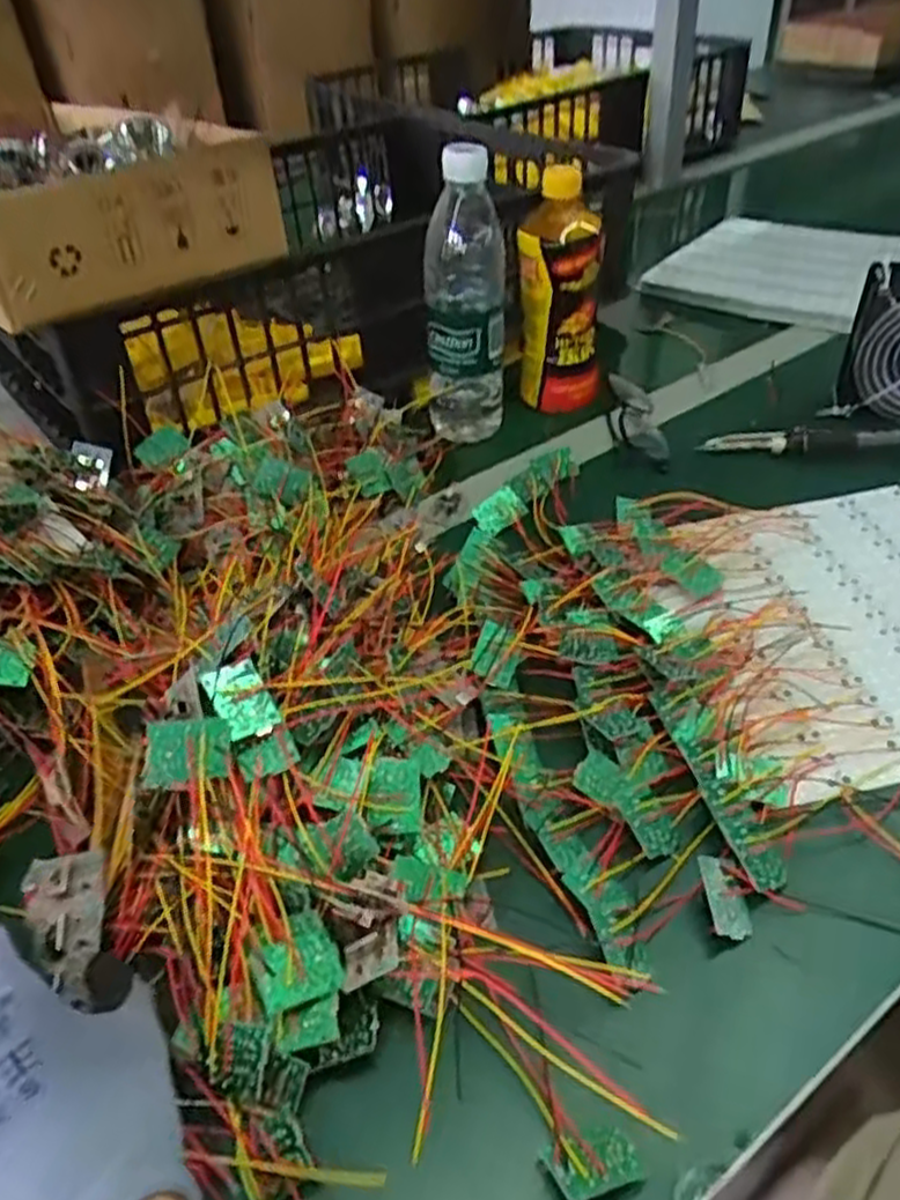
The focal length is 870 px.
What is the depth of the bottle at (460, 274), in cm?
68.5
